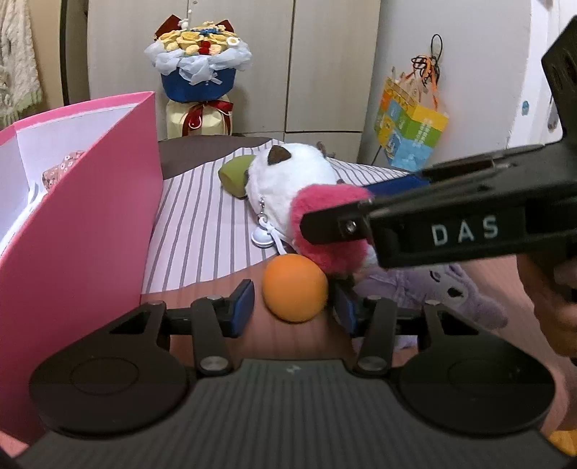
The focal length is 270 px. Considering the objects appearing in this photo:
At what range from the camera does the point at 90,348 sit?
0.053 metres

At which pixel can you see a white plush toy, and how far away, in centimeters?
[289, 177], 19.9 centimeters

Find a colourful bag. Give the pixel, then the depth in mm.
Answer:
(408, 130), 627 mm

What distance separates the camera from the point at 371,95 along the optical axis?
0.981 meters

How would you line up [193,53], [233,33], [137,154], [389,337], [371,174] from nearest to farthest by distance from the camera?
[389,337]
[137,154]
[371,174]
[193,53]
[233,33]

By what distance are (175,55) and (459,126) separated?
72.3 cm

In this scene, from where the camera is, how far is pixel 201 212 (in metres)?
0.249

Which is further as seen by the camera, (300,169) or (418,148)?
(418,148)

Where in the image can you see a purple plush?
[444,289]

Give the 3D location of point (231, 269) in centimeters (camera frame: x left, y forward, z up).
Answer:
(4.4, 19.5, -3.5)

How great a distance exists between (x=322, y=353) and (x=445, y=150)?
0.706m

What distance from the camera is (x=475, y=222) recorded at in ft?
0.206

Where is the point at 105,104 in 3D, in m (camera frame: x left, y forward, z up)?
(0.191, 0.209, 0.122)

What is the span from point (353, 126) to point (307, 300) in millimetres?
1028

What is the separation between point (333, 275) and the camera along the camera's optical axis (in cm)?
15.2

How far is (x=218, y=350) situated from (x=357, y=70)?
1.069m

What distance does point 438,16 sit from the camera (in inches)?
21.19

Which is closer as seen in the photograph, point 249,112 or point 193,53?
point 193,53

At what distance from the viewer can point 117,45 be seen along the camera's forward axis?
579mm

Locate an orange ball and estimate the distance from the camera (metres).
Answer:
(295,288), 0.140 metres

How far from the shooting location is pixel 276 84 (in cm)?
85.0
